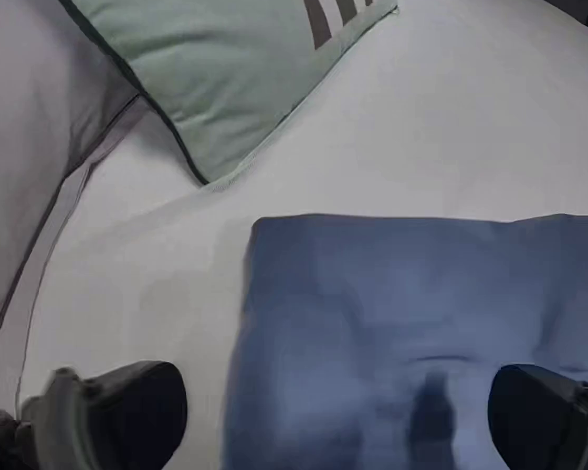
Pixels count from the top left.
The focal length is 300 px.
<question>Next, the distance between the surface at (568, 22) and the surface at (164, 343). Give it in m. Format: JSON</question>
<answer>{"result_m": 1.251}</answer>
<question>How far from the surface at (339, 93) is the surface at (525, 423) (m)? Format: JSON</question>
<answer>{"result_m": 0.283}</answer>
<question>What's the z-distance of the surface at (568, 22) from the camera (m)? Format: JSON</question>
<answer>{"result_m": 0.498}</answer>
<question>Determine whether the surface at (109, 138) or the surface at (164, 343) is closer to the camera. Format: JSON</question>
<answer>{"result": "surface at (164, 343)"}</answer>
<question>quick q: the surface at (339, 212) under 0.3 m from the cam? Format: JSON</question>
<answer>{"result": true}</answer>
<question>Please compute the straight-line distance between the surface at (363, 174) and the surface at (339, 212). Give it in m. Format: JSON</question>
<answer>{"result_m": 0.039}</answer>
